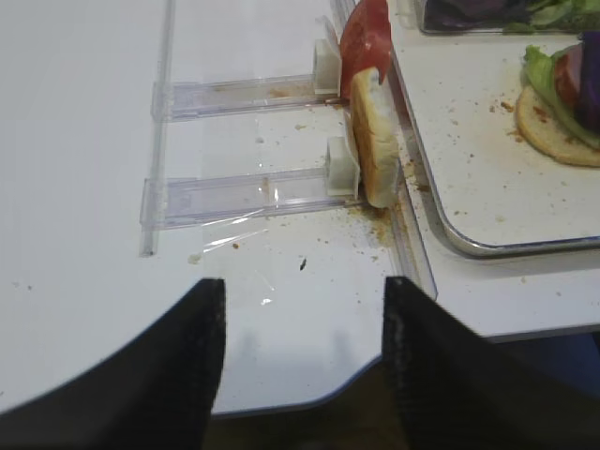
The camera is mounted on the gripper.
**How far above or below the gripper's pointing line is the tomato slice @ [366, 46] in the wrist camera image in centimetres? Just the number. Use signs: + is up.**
5.4

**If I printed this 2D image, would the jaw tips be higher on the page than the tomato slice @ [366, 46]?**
no

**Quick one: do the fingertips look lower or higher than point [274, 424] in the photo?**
higher

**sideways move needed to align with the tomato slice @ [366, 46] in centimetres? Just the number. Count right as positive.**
4.9

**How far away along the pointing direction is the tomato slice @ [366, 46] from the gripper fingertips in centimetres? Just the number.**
25.1

